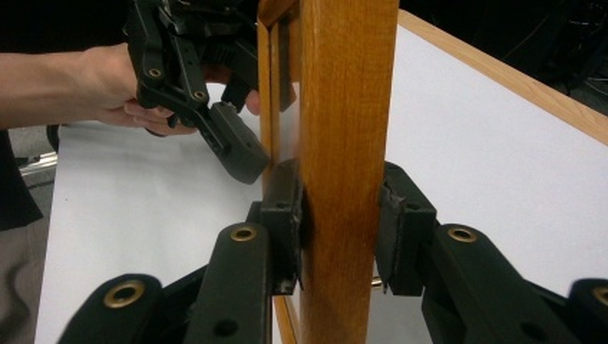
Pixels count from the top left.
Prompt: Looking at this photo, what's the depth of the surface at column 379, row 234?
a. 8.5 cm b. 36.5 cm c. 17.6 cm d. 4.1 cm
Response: a. 8.5 cm

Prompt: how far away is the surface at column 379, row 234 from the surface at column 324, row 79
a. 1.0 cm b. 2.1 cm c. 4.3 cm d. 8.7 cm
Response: c. 4.3 cm

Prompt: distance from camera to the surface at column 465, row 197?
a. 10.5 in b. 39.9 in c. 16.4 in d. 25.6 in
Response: a. 10.5 in

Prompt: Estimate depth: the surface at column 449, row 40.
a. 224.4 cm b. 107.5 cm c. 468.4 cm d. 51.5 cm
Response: d. 51.5 cm

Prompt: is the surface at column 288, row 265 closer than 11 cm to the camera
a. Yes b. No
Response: a. Yes

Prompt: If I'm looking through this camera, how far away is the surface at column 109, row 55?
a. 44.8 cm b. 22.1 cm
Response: b. 22.1 cm

